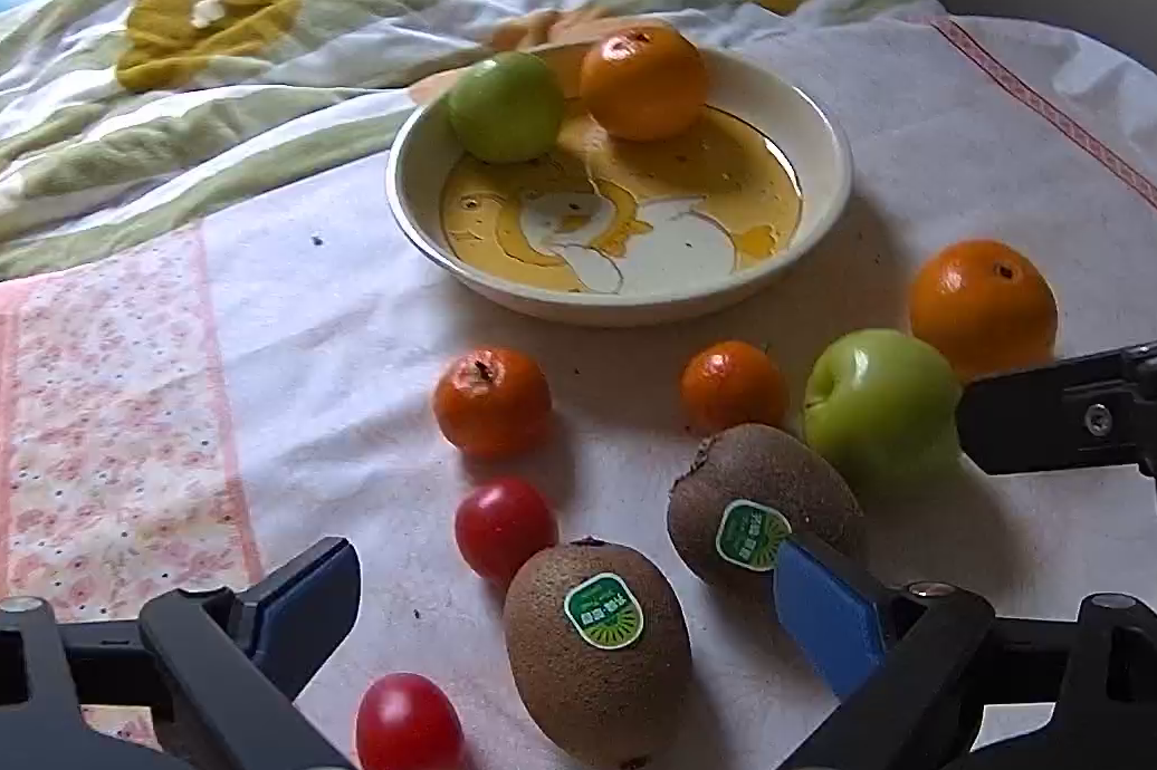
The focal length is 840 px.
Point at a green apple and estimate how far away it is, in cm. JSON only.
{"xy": [506, 105], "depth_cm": 36.5}
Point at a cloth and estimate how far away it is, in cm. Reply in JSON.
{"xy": [1007, 144], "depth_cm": 39.7}
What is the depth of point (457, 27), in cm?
84.5
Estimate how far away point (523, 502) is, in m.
0.253
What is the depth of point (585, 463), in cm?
28.9
